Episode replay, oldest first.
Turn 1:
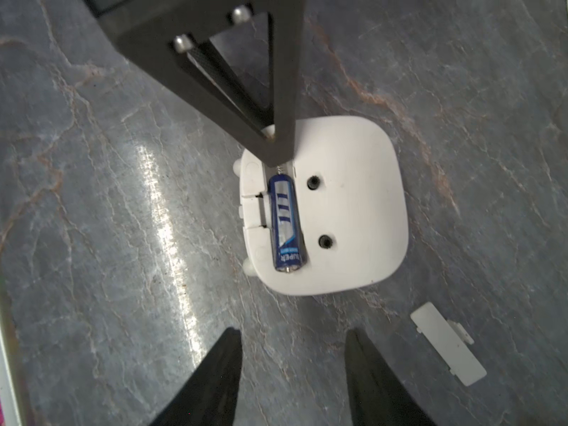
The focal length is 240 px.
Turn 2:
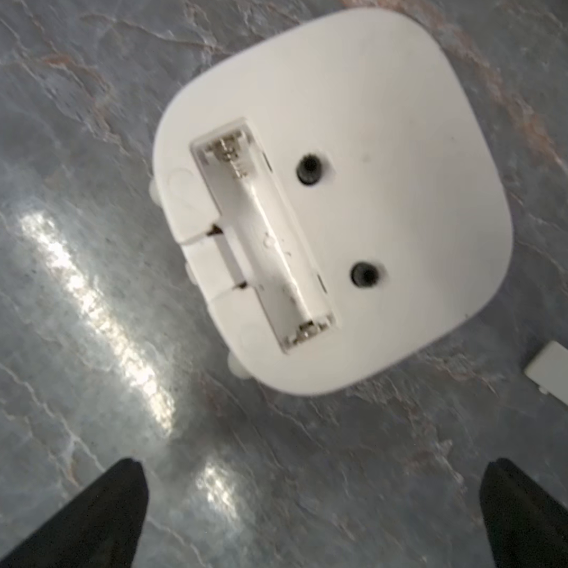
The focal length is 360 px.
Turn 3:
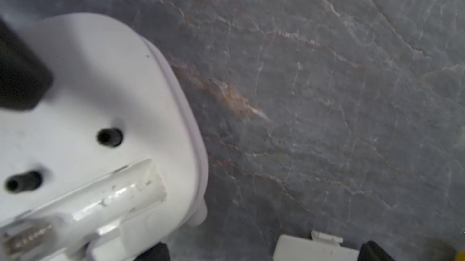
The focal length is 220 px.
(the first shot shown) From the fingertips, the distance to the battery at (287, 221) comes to 5.1 cm.
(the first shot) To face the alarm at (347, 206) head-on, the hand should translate 2.9 cm to the right and 3.2 cm up.
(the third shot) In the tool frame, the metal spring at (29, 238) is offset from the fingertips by 7.8 cm to the left, 2.6 cm up and 1.4 cm back.
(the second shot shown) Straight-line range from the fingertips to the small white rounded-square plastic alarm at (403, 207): 7.3 cm.
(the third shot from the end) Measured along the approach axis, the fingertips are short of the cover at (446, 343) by 4.5 cm.
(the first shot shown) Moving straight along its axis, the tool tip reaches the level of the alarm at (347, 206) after 5.1 cm.
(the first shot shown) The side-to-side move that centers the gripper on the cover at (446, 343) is 10.5 cm to the right.
